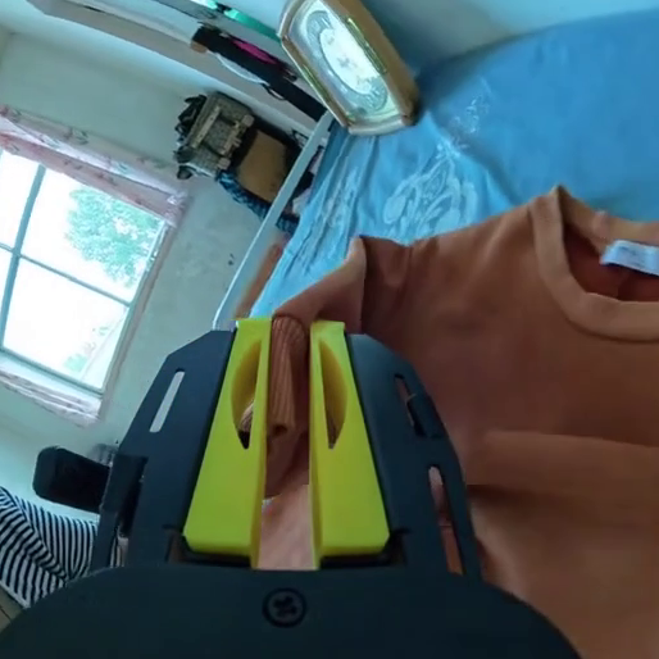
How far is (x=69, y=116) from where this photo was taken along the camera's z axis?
274.7 cm

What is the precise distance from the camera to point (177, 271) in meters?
3.789

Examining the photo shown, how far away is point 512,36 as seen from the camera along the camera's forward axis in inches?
21.33

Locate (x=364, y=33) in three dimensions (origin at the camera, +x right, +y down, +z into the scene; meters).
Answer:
(0.104, -0.700, 0.692)

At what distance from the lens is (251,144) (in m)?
2.738

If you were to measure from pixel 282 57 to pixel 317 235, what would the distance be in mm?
764

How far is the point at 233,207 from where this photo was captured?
3648mm

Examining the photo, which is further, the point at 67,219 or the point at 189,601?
the point at 67,219

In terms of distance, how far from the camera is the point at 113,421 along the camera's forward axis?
428.6 cm

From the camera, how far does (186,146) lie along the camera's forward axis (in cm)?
247.2

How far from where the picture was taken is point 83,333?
154.87 inches

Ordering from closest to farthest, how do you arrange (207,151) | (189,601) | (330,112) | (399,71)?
(189,601) → (399,71) → (330,112) → (207,151)

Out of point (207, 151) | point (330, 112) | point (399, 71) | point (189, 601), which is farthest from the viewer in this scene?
point (207, 151)

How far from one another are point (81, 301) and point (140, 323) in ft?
2.805

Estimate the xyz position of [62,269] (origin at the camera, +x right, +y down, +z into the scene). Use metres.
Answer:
(-3.235, -0.740, 3.581)

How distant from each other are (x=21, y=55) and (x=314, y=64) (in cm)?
398.9

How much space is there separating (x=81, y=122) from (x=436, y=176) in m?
3.977

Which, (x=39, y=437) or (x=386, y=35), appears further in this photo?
(x=39, y=437)

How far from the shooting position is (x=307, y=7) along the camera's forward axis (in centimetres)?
73.7

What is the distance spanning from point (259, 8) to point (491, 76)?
91.2 cm

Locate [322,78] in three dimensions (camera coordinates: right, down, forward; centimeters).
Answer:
(-0.4, -86.2, 107.2)

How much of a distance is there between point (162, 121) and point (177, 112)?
0.616 feet

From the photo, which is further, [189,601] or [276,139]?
[276,139]
